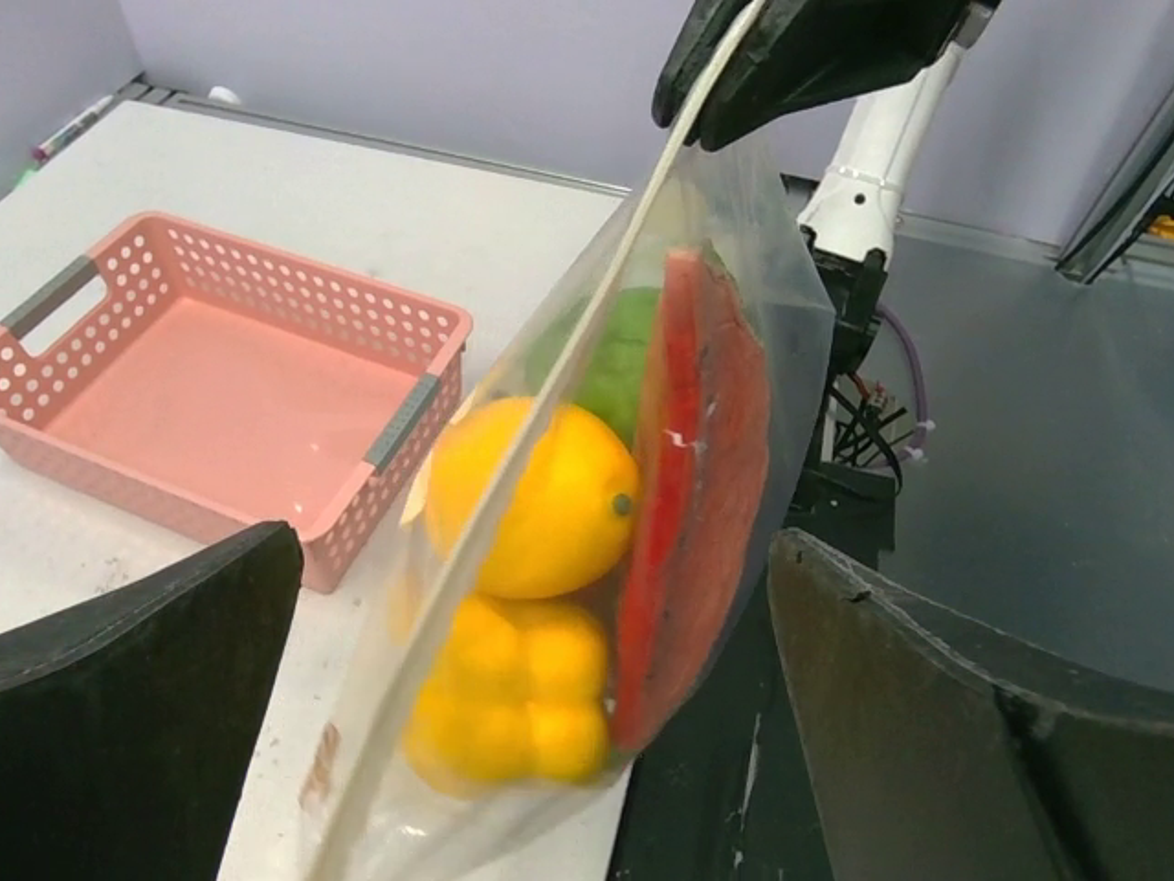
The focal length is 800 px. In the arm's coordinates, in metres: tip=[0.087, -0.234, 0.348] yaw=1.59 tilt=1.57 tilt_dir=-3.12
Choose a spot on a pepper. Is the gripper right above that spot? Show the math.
Pepper: at (507, 725)
Where the gripper would land: (522, 742)
Gap right in the picture: about -0.005 m
Gap up in the picture: about 0.004 m
Picture right, in the arm's axes = (cos(yaw), sin(yaw)) = (cos(1.59), sin(1.59)) = (-0.019, 1.000)
Picture up, in the arm's axes = (-sin(yaw), cos(yaw)) = (-1.000, -0.019)
Move = gap right * picture right + gap up * picture up = -0.005 * (-0.019, 1.000) + 0.004 * (-1.000, -0.019) = (-0.004, -0.005) m
New position = tip + move = (0.087, -0.234) + (-0.004, -0.005) = (0.083, -0.239) m
Length of the move = sqrt((-0.004)^2 + (-0.005)^2) = 0.006 m
Lined up (within 0.02 m)? 0.006 < 0.02, so yes
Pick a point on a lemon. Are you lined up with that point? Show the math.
Lemon: at (565, 524)
Where the gripper would land: (522, 742)
Gap right in the picture: about 0.010 m
Gap up in the picture: about 0.046 m
Picture right, in the arm's axes = (cos(yaw), sin(yaw)) = (cos(1.59), sin(1.59)) = (-0.019, 1.000)
Picture up, in the arm's axes = (-sin(yaw), cos(yaw)) = (-1.000, -0.019)
Move = gap right * picture right + gap up * picture up = 0.010 * (-0.019, 1.000) + 0.046 * (-1.000, -0.019) = (-0.046, 0.009) m
New position = tip + move = (0.087, -0.234) + (-0.046, 0.009) = (0.041, -0.225) m
Length of the move = sqrt((-0.046)^2 + 0.009^2) = 0.047 m
Lined up (within 0.02 m)? 0.047 >= 0.02, so no
